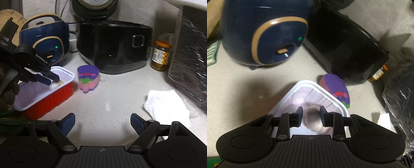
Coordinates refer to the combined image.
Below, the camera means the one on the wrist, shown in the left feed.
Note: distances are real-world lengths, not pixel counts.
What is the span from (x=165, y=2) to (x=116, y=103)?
0.530m

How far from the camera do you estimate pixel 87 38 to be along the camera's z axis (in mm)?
367

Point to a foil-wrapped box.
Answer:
(199, 61)

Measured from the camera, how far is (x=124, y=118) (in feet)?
0.781

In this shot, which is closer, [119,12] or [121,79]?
[121,79]

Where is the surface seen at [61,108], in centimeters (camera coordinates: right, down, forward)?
(-10.4, 6.0, 25.9)

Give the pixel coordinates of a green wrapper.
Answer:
(1, 121)

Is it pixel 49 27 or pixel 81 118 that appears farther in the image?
pixel 49 27

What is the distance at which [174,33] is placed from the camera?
0.412 m

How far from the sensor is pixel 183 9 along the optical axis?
0.641 ft

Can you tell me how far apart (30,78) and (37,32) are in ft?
0.575

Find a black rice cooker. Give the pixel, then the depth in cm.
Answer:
(113, 46), 32.0 cm

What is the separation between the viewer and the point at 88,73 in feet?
1.092

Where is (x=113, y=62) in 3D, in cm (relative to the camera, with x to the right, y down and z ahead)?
(3.0, -6.6, 34.7)

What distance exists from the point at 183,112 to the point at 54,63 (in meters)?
0.439

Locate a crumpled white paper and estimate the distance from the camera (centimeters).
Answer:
(167, 105), 22.9 centimeters

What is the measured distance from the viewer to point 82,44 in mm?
420

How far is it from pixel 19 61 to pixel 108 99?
0.228 m

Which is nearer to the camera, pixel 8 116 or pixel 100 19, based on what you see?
pixel 8 116

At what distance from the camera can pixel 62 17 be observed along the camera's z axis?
501 mm

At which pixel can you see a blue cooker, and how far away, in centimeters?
(44, 41), 32.2 centimeters

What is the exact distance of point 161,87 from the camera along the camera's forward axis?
0.335 metres

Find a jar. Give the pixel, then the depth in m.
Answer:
(161,55), 0.385 m
